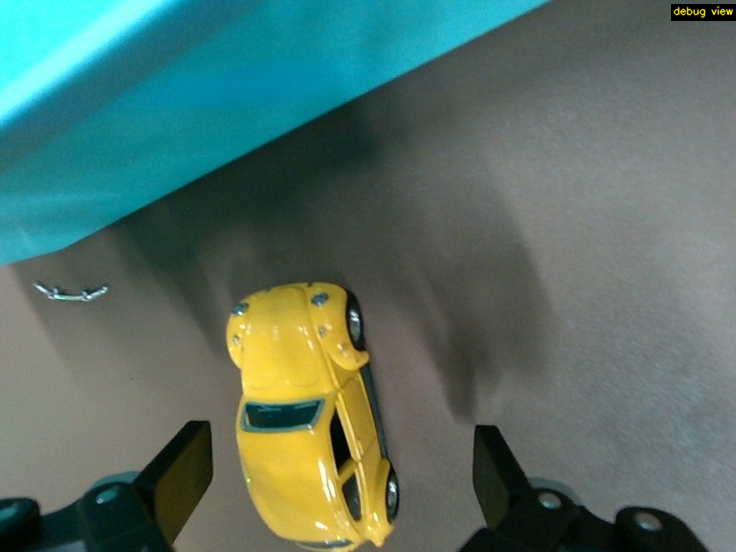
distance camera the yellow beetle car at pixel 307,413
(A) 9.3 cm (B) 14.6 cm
(B) 14.6 cm
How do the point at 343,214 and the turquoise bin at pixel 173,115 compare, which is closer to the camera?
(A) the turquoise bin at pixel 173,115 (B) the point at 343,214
(A) the turquoise bin at pixel 173,115
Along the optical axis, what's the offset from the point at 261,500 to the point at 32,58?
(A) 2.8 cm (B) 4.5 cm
(A) 2.8 cm
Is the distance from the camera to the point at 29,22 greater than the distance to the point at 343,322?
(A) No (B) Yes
(B) Yes
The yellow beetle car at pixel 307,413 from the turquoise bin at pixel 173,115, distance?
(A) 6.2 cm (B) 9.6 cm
(B) 9.6 cm
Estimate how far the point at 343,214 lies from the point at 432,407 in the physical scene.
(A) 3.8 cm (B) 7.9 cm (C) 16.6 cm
(B) 7.9 cm
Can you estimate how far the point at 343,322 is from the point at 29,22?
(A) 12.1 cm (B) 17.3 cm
(B) 17.3 cm
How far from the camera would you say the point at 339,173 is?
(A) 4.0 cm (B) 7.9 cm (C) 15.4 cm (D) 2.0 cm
(C) 15.4 cm
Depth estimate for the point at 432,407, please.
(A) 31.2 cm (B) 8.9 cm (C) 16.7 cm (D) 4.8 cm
(C) 16.7 cm
